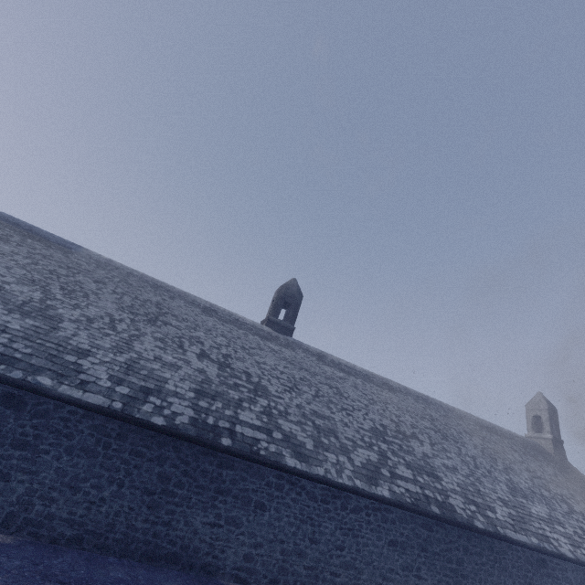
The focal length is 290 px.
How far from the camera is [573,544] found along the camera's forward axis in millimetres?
12594

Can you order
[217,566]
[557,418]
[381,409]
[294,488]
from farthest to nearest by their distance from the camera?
1. [557,418]
2. [381,409]
3. [294,488]
4. [217,566]

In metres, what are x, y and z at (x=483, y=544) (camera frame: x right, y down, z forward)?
(6.93, 9.15, 10.63)

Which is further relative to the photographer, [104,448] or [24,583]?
[104,448]

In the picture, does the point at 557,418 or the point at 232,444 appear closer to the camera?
the point at 232,444

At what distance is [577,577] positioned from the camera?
11.7 m

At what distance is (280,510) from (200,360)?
5737 millimetres

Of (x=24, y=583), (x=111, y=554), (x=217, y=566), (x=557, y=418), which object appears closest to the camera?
(x=24, y=583)

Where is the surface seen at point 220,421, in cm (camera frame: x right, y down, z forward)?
(-226, 407, 921)

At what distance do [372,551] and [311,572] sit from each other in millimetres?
2127

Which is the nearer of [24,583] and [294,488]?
[24,583]

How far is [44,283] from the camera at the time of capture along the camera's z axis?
36.0 ft

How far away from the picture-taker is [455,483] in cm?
1239

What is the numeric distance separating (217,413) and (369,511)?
591cm

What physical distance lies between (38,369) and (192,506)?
5.50 m

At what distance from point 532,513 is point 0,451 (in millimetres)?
19779

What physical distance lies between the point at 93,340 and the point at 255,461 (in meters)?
6.52

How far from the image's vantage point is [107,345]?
9773 mm

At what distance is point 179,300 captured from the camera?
50.5 feet

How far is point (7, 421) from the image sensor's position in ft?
23.2

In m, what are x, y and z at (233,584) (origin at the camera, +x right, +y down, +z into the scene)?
(-1.52, 7.52, 7.54)

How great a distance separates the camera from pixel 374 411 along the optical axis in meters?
14.7

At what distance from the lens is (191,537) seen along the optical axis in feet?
25.0
